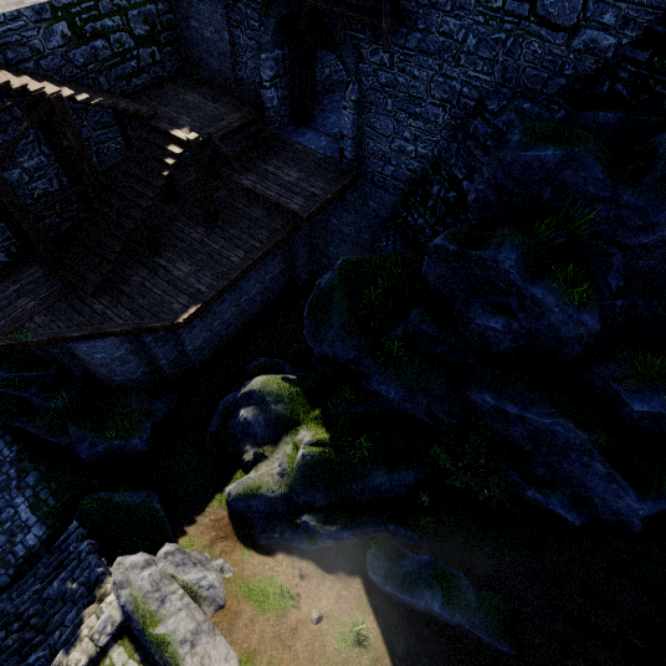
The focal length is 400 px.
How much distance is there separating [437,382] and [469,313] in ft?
6.66

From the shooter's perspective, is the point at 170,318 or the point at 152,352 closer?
the point at 170,318

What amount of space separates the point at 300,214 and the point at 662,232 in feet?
27.6

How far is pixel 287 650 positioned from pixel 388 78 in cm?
1449

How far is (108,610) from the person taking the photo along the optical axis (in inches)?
352

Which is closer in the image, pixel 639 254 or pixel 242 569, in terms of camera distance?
pixel 639 254

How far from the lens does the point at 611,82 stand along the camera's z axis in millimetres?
8038

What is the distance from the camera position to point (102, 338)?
11989 millimetres

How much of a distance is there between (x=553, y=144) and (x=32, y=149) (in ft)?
46.1

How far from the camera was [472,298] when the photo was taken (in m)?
9.24

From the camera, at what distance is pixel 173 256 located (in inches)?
536

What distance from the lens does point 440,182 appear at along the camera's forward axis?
11.3m

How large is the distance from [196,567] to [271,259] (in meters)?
10.8

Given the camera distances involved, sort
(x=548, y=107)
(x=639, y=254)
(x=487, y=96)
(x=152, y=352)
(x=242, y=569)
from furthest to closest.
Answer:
(x=152, y=352)
(x=242, y=569)
(x=487, y=96)
(x=548, y=107)
(x=639, y=254)

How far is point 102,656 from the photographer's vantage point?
8.64 m

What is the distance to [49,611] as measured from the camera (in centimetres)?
959

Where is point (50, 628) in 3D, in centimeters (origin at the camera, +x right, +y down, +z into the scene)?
(-667, 696, 933)

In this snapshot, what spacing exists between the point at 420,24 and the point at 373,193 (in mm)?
4836

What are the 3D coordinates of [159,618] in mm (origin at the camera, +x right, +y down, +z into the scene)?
(-3667, 6028, 8391)

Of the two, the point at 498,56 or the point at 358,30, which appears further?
the point at 358,30

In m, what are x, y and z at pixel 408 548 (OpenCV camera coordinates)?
(2.02, 5.81, 10.76)

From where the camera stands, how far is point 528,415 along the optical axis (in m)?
8.50

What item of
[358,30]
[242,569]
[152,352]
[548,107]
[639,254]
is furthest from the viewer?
[152,352]
